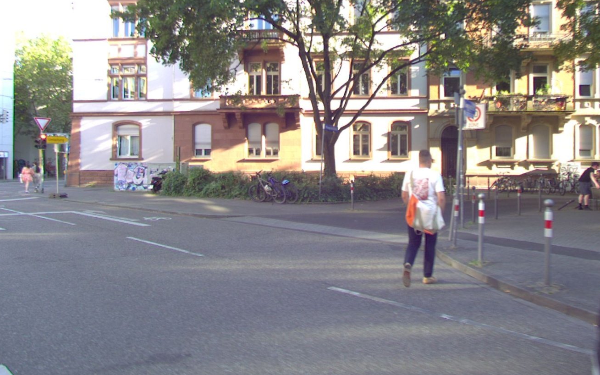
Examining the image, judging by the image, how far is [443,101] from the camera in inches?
1093

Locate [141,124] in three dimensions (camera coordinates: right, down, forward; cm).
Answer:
(-1047, -409, 3037)

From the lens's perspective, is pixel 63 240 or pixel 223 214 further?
pixel 223 214

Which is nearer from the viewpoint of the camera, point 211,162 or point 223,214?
point 223,214

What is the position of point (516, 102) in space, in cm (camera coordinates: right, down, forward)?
(1299, -494, 2682)

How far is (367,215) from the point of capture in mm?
14770

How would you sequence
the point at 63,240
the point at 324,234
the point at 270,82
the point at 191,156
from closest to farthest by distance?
the point at 63,240 → the point at 324,234 → the point at 191,156 → the point at 270,82

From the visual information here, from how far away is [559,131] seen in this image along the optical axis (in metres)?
27.2

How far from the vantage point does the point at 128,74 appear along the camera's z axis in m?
30.7

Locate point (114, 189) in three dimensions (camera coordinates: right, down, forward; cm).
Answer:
(-1043, 9, 2609)

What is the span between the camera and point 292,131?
2902cm

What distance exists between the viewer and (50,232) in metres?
10.9

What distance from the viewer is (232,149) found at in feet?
96.9

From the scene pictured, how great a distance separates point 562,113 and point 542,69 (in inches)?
202

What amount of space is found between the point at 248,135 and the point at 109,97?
9.89 metres

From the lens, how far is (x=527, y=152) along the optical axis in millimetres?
27480

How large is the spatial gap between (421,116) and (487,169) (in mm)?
5065

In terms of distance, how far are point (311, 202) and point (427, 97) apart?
14506 mm

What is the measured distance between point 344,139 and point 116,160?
15269mm

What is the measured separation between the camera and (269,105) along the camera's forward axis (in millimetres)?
28238

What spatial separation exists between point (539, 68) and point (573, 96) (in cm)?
451

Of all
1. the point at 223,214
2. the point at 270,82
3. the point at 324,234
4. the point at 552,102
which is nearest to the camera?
the point at 324,234

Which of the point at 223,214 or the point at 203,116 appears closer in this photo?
the point at 223,214
